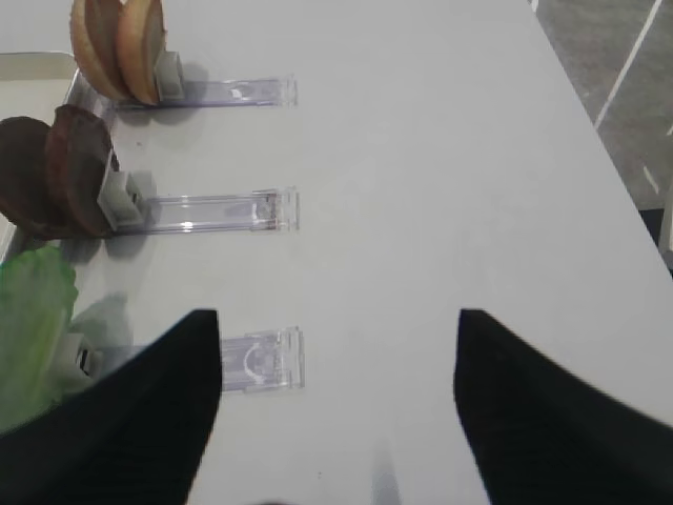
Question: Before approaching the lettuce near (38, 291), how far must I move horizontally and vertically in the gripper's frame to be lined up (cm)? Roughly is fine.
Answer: left by 16, then down by 6

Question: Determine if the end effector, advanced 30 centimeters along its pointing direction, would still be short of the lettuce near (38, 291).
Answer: nope

